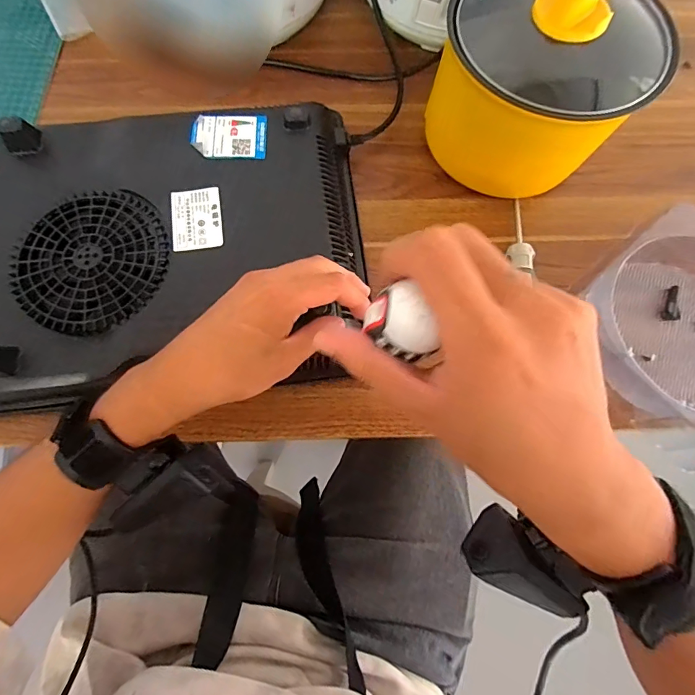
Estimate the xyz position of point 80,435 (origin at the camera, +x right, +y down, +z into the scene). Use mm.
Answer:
(-153, 50, 242)

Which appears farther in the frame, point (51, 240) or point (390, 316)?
point (51, 240)

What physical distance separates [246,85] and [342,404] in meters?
0.348

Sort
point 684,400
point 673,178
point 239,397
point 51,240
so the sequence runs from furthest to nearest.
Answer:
point 673,178, point 684,400, point 51,240, point 239,397

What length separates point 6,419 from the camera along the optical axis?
1.143 feet

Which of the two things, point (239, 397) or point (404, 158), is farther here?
point (404, 158)

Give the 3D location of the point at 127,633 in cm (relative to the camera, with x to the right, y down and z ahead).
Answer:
(-20.7, 26.3, 41.4)

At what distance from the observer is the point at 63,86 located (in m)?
0.434

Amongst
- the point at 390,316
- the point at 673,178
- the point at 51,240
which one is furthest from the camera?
the point at 673,178

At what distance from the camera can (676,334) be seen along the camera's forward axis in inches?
16.33

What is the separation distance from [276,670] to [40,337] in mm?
346

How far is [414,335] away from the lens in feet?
0.561

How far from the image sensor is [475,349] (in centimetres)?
15.6

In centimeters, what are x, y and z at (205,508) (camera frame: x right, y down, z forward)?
(-16.6, 18.3, 50.9)

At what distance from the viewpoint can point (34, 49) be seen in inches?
16.90

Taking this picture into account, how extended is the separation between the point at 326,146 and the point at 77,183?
22.0cm

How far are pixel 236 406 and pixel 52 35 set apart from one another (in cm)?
46.9

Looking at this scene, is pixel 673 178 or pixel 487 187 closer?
pixel 487 187

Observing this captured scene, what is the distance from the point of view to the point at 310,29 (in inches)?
18.28

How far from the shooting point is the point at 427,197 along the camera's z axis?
1.388 ft

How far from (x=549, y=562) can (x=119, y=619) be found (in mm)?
402

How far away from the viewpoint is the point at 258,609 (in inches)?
16.65

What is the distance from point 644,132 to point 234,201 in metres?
0.435
